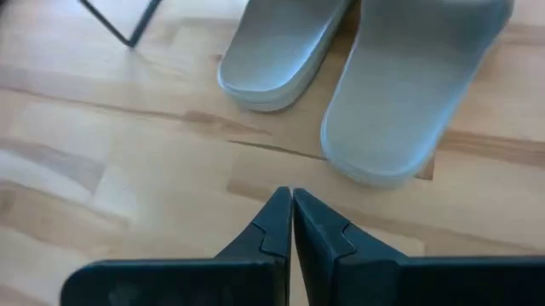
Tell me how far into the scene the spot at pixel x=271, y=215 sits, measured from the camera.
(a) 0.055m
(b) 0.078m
(b) 0.078m
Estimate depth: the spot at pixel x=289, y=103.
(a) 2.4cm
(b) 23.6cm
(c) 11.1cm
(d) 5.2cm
(b) 23.6cm
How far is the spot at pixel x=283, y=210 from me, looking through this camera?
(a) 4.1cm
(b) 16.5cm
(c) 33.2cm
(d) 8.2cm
(d) 8.2cm
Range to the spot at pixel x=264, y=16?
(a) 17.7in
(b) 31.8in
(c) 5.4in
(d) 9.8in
(d) 9.8in
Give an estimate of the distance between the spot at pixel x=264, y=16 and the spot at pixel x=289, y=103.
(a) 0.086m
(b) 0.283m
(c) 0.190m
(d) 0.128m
(a) 0.086m
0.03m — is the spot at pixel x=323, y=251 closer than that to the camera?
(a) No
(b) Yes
(a) No
